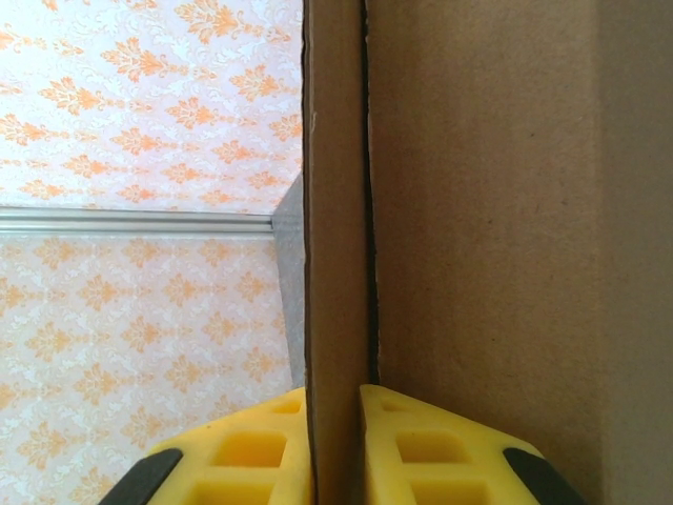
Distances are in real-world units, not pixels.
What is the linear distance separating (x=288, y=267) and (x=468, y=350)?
581 millimetres

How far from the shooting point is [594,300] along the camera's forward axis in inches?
2.94

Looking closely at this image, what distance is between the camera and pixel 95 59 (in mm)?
399

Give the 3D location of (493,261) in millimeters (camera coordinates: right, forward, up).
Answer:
(33, 89, -3)

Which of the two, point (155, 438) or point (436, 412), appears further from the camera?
point (155, 438)

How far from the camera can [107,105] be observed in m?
0.461

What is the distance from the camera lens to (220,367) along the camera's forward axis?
69.0 cm

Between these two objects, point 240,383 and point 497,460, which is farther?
point 240,383

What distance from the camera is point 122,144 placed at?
529 millimetres

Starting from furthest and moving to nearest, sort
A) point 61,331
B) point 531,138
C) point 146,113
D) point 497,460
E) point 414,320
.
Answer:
point 61,331 > point 146,113 > point 414,320 > point 531,138 > point 497,460

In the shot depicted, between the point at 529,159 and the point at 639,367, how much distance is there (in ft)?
0.148

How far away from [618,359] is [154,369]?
2.267ft

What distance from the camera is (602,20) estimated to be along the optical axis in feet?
0.240

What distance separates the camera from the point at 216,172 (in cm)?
62.6

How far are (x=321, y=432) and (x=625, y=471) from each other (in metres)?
0.058

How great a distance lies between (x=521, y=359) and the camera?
85 millimetres

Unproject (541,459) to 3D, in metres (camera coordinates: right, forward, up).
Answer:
(0.030, 0.061, -0.031)

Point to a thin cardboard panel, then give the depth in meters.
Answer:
[337,263], 0.084 meters
